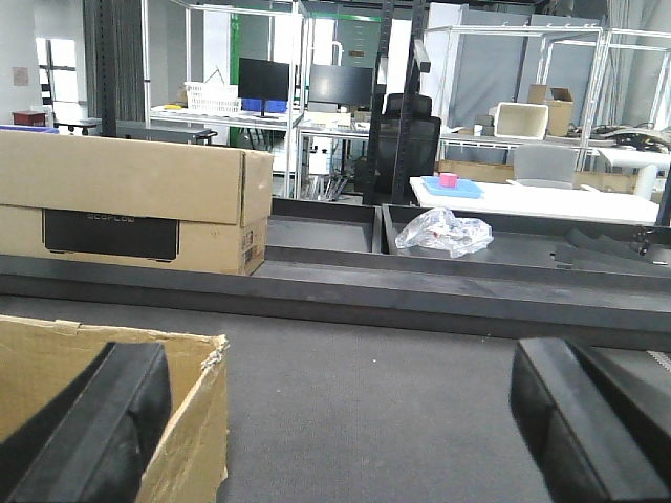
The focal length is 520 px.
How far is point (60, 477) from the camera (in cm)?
6.8
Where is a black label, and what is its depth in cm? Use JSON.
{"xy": [111, 236], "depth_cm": 94.7}
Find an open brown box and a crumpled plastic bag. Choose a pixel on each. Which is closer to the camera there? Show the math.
Open brown box: at (194, 420), depth ≈ 39.7 cm
Crumpled plastic bag: at (446, 232), depth ≈ 168.2 cm
Compare the depths: 39.7 < 168.2
Answer: open brown box
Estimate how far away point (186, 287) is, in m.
0.940
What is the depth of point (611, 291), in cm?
116.6
